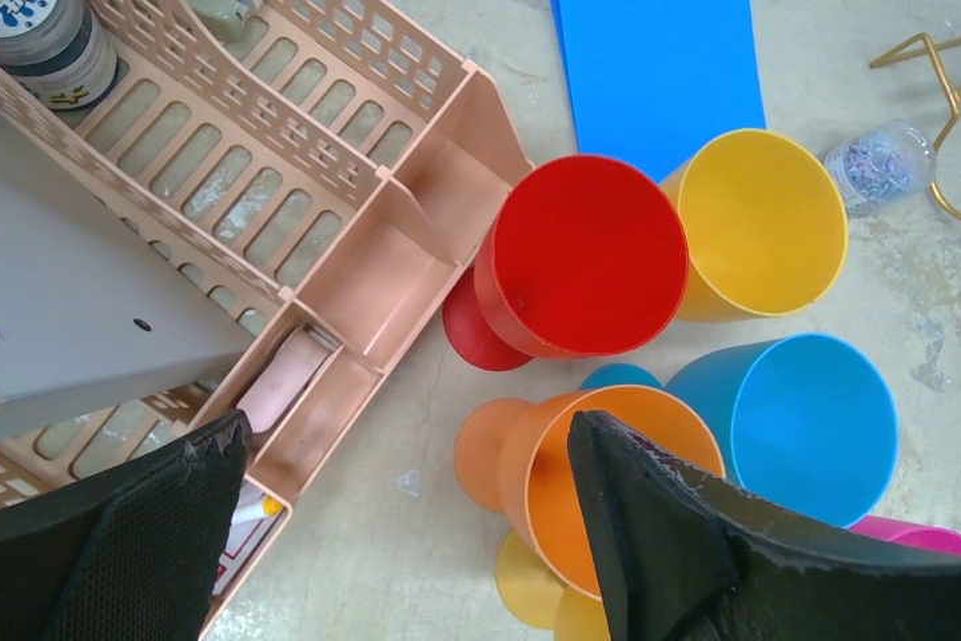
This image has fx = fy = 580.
Question: Would panning the wrist camera slightly right bring the blue cup at 790,399 nearer the image centre?
(a) yes (b) no
Answer: a

Question: Does nudging the orange cup at 519,466 on its left side, as the camera sees it, move it farther or closer, relative to the blue cup at 790,399?
(a) closer (b) farther
Answer: a

Question: In a left-right mirrored copy of the photo, which side of the red cup at 570,287 is the yellow cup at 752,192 on, right or left?
(a) right (b) left
Answer: b

